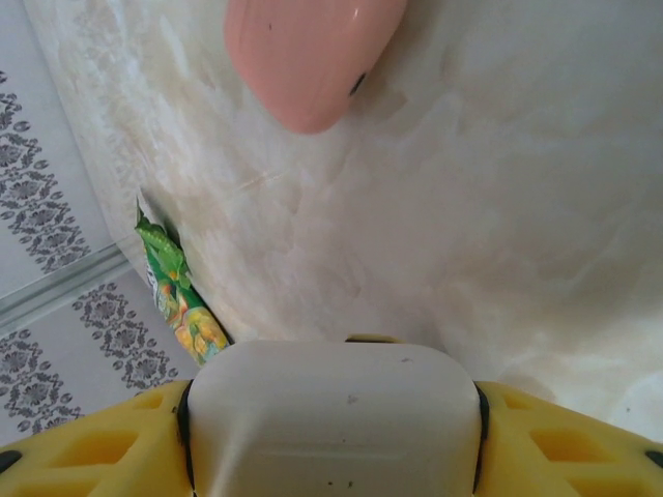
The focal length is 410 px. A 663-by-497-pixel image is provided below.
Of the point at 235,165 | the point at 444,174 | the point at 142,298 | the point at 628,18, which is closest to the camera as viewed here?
the point at 628,18

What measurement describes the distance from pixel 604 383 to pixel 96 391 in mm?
667

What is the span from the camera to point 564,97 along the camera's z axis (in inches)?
3.12

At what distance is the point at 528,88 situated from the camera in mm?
83

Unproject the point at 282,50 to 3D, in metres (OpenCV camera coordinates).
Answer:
(-0.012, -0.050, 0.100)

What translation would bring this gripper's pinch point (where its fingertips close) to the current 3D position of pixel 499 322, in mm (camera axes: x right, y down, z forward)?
(50, -14, 30)

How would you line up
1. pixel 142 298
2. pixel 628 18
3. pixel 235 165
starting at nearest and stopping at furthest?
1. pixel 628 18
2. pixel 235 165
3. pixel 142 298

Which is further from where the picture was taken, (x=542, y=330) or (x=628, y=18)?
(x=542, y=330)

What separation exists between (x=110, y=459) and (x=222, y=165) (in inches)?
6.65

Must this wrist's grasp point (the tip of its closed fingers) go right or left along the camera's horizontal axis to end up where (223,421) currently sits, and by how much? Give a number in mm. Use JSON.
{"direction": "left", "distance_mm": 20}

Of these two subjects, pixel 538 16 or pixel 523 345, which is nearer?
pixel 538 16

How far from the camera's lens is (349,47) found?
0.296ft

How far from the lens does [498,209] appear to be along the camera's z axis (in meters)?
0.103

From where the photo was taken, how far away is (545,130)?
85mm

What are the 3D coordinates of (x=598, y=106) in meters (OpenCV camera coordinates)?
(0.050, -0.028, 0.076)

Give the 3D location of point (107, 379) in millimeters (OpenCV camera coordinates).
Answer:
(-338, 191, 608)

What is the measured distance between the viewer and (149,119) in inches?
9.96

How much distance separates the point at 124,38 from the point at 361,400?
234 millimetres

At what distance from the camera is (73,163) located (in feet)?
1.589

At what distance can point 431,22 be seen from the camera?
0.091 meters

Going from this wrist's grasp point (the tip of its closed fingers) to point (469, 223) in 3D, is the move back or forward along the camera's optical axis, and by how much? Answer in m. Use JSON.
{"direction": "forward", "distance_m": 0.019}

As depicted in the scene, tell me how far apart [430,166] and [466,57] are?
3.0cm

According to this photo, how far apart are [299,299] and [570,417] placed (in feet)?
0.539

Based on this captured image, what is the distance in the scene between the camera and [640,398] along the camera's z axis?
0.330 feet

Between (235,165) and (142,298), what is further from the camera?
(142,298)

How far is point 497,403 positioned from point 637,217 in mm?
46

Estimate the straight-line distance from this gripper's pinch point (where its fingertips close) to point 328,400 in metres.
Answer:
0.024
